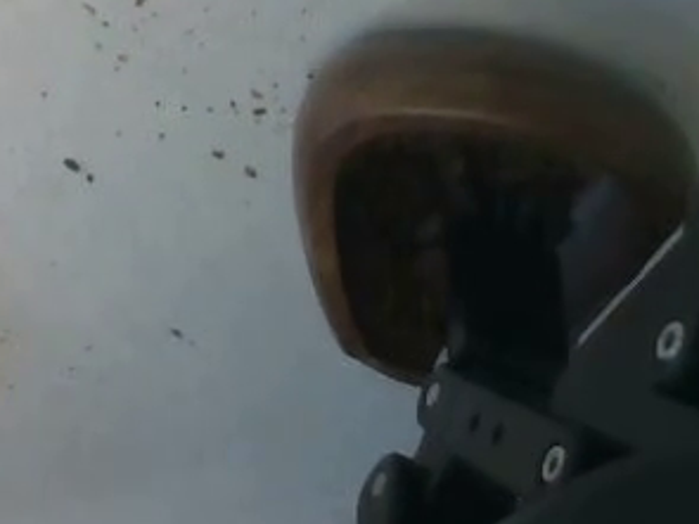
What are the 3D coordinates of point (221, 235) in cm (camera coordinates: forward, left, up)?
(32.0, 2.8, 0.6)

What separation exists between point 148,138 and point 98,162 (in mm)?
14

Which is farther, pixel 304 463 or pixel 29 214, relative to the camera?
pixel 304 463

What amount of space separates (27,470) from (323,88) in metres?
0.175

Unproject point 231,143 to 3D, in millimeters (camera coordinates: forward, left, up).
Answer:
(299, 24, 24)

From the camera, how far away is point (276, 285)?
1.088ft

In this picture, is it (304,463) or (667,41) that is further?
(304,463)

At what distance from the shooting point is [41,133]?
30.3 centimetres

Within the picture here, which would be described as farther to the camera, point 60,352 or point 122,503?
point 122,503

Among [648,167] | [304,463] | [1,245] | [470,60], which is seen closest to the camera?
[470,60]

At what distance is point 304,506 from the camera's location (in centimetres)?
40.1

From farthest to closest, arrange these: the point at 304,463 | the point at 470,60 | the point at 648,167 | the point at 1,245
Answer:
the point at 304,463 > the point at 1,245 > the point at 648,167 > the point at 470,60

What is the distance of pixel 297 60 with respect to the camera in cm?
28.0

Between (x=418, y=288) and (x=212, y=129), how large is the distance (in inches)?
2.09

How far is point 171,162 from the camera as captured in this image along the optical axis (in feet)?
1.000

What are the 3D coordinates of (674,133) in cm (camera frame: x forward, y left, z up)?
(27.9, -6.4, 2.5)

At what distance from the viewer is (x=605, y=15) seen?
0.264 m

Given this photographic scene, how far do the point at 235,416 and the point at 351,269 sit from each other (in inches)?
3.81

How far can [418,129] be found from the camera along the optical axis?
257mm

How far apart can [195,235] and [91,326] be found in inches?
1.75

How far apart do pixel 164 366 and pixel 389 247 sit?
94mm

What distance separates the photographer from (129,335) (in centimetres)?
35.0

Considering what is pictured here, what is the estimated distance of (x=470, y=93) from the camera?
0.255m
